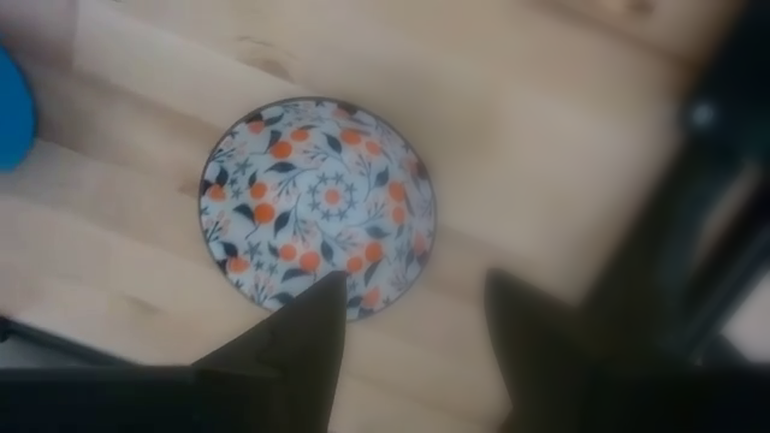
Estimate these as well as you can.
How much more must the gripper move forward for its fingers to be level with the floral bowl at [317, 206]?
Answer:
13.2 cm.
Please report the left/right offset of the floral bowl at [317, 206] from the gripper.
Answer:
Left 5.1 cm.
